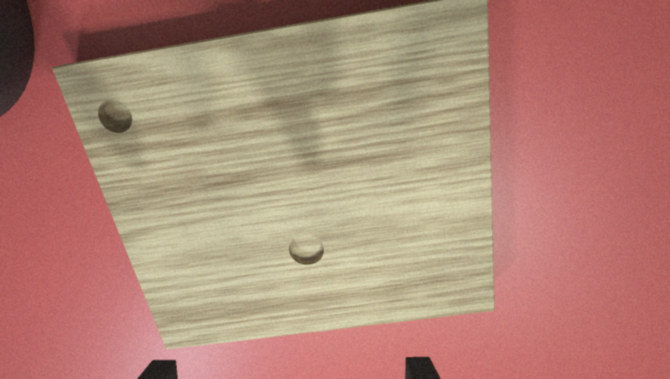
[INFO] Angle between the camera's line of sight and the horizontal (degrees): 67
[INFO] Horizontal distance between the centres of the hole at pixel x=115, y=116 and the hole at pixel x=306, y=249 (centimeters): 9
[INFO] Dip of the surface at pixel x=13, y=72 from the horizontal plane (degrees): 86
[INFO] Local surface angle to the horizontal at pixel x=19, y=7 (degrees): 81
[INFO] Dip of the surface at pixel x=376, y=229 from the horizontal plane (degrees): 0
